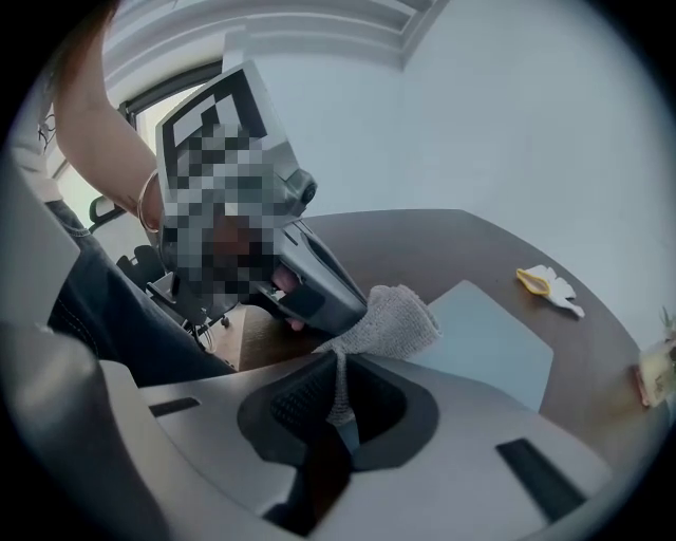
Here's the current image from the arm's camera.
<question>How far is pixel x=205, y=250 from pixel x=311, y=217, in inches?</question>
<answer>16.0 inches</answer>
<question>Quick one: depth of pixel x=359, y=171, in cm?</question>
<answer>54.5 centimetres</answer>
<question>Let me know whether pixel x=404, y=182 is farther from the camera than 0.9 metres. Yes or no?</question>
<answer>No</answer>
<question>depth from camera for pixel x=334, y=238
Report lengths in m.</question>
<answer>0.334 metres</answer>
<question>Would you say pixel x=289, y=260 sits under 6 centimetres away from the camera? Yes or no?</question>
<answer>No</answer>
